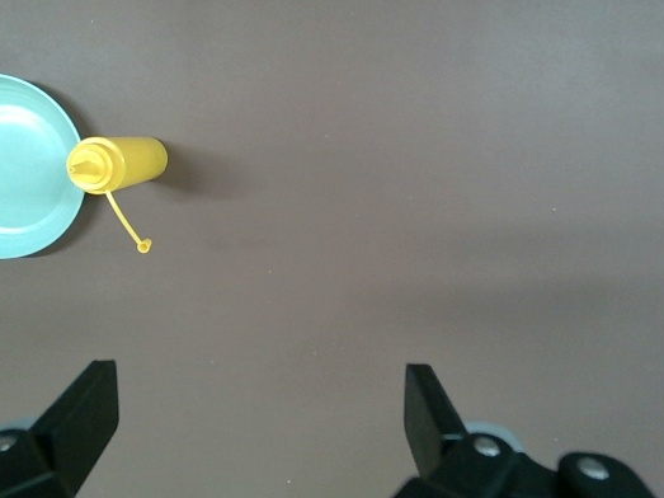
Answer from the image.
**Distance from the end of the fingers to the yellow squeeze bottle at [104, 167], please. Use a full sentence.**
Measured at the fingertips, my distance to the yellow squeeze bottle at [104, 167] is 0.283 m.

